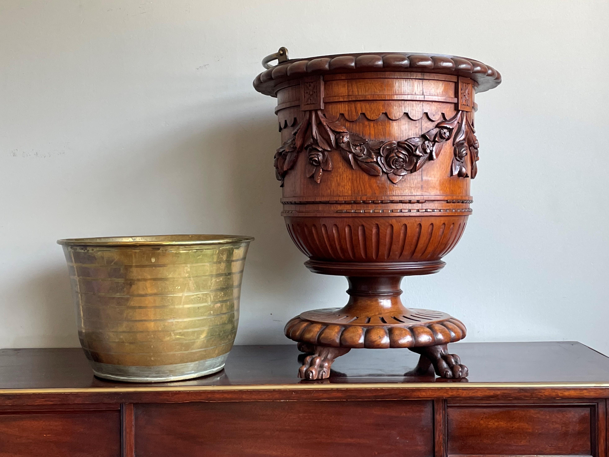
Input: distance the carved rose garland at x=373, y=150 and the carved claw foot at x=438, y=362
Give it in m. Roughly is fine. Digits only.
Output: 0.4
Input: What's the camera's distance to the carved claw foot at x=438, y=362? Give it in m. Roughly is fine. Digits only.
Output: 1.5
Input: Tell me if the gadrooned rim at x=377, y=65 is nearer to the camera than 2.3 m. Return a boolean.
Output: true
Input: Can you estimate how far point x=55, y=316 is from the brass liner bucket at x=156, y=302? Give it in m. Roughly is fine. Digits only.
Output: 0.5
